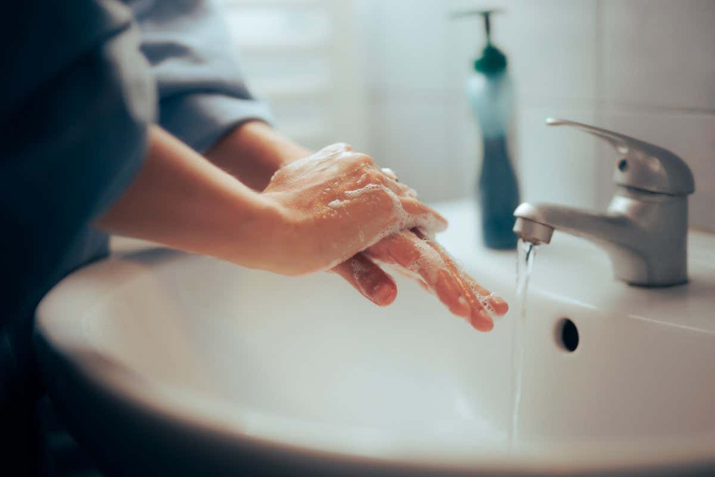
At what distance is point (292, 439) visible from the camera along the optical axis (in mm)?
341

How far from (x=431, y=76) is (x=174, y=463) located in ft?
2.44

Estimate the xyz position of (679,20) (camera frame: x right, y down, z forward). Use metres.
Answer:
(0.29, -0.20, 0.65)

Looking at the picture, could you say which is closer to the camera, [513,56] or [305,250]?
[305,250]

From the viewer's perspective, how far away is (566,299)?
61 cm

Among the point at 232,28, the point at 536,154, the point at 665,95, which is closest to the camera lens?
the point at 665,95

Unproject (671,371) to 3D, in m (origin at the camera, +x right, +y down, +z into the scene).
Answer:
(0.23, 0.10, 0.54)

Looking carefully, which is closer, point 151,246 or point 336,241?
point 336,241

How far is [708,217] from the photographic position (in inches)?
26.6

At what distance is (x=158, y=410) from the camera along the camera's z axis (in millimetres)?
380

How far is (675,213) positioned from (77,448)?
71 cm

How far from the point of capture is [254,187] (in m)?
0.68

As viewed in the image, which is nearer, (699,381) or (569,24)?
(699,381)

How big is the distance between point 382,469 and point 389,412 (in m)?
0.35

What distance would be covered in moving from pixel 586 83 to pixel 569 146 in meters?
0.07

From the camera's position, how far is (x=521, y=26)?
0.82 m

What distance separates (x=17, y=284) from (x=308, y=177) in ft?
0.78

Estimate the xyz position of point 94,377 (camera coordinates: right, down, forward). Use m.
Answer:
(-0.16, 0.08, 0.43)

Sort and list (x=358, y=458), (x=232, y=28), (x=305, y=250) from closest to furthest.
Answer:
1. (x=358, y=458)
2. (x=305, y=250)
3. (x=232, y=28)

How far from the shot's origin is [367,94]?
1.12 m

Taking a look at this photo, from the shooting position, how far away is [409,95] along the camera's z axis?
1052 mm

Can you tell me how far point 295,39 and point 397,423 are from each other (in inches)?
24.0

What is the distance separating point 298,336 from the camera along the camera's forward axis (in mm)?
717
